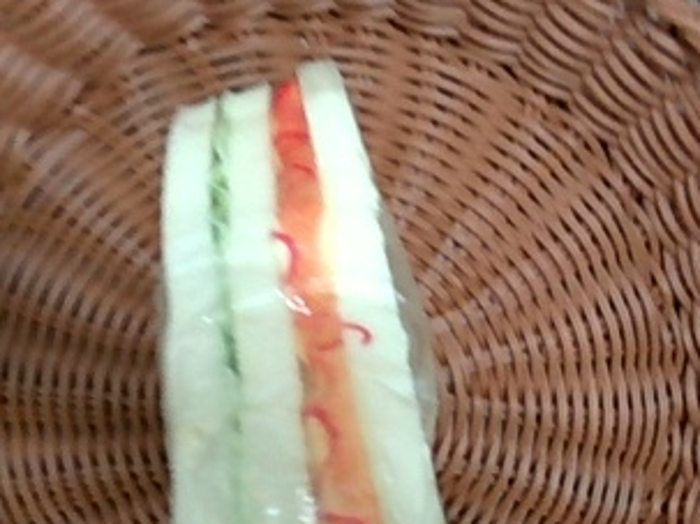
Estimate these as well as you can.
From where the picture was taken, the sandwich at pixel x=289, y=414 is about 0.163 metres away.
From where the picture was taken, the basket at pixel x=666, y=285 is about 0.265 metres away.
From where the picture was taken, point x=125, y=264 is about 0.257 metres away.
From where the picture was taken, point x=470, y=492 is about 0.264 metres away.
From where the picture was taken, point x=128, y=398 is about 0.260 metres away.
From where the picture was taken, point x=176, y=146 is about 0.203 metres away.
